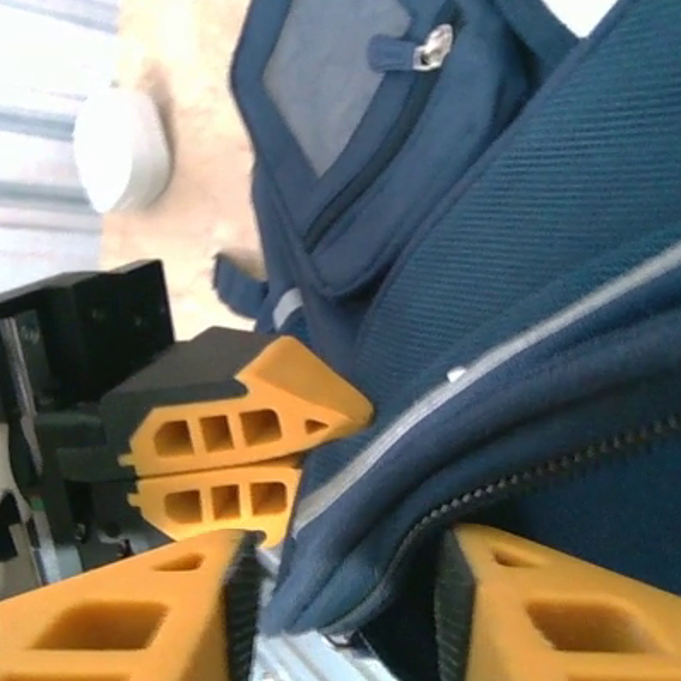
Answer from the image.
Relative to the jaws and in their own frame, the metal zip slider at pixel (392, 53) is 14 millimeters to the right, 47 millimeters up and 194 millimeters forward.
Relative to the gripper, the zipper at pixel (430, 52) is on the right.
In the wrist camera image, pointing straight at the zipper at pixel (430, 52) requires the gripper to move up.
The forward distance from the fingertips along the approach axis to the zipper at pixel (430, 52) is 175 millimeters.
